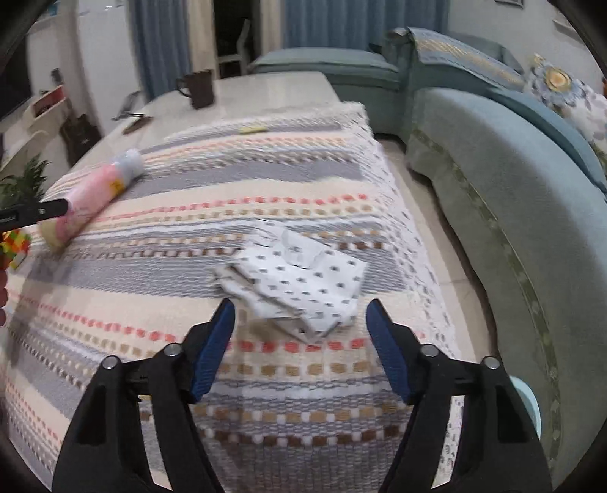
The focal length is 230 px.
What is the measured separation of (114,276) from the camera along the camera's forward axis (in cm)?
15.5

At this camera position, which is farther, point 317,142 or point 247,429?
point 317,142

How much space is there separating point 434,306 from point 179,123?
0.534 m

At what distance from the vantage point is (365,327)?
13.1cm

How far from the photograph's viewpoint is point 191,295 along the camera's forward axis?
5.75 inches

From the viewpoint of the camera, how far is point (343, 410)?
0.100m

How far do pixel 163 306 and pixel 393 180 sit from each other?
0.243 m

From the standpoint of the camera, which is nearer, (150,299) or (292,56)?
(150,299)

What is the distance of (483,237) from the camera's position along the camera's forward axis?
20.03 inches

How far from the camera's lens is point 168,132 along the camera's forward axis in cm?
37.1

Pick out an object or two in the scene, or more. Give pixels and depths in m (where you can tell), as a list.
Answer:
- crumpled white spotted paper [300,281]: 0.139 m
- blue sofa [512,197]

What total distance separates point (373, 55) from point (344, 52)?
0.194m

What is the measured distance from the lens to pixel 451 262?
63.3 centimetres

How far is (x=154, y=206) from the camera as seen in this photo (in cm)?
21.0

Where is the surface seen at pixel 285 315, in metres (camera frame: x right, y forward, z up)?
(-0.009, 0.120, -0.037)

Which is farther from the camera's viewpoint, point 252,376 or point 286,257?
point 286,257

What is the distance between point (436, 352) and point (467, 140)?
0.726 meters

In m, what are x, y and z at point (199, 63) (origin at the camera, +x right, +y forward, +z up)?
(-0.915, 1.440, 1.610)
